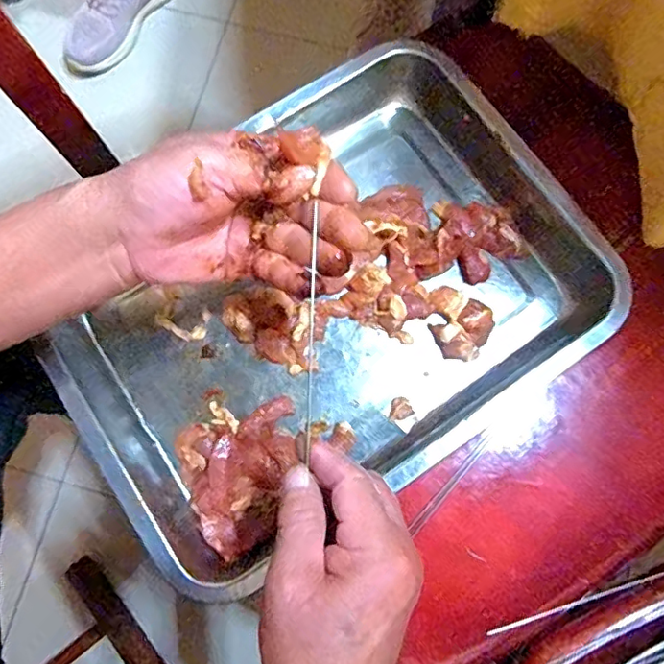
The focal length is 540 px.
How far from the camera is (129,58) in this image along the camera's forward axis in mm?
929

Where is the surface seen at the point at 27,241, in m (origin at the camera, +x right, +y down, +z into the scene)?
(-0.154, -0.046, 0.275)

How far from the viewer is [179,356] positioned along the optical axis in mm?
384

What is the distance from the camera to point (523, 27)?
0.437m

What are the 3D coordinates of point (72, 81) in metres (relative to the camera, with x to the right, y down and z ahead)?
(-0.436, -0.422, 0.915)

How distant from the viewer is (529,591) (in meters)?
0.355

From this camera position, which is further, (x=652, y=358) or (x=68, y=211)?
(x=652, y=358)

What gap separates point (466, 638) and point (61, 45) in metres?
1.016

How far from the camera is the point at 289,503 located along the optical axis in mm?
265

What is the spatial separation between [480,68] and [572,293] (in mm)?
224

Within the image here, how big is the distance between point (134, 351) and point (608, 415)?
33.6 centimetres

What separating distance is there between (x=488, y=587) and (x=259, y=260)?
255 mm

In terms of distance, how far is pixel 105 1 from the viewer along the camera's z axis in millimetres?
872

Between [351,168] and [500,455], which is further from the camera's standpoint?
[351,168]

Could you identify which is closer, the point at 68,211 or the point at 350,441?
the point at 68,211

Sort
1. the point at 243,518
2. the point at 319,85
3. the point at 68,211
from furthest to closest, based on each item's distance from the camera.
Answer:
the point at 319,85 > the point at 243,518 > the point at 68,211

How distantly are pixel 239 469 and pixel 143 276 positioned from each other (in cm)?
14.2

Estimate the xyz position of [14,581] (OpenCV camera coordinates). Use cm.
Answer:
(-43.1, 34.0, 74.0)

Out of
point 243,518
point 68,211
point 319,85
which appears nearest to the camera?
point 68,211

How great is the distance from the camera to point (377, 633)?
0.232 meters

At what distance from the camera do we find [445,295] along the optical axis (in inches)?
15.02

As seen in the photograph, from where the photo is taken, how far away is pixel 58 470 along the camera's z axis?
0.785m

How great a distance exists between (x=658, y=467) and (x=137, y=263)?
1.192 ft
